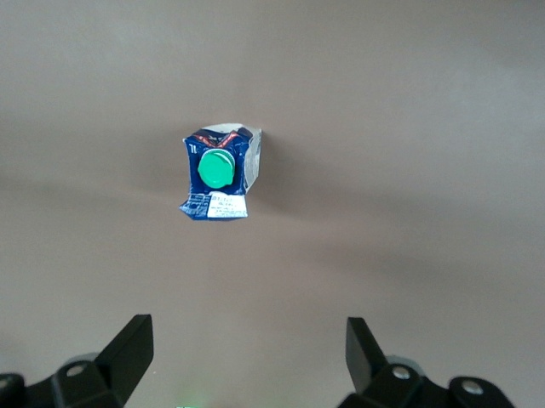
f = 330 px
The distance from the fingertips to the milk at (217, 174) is 16.5 cm.
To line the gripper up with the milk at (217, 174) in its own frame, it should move 3.9 cm to the left and 7.1 cm up.
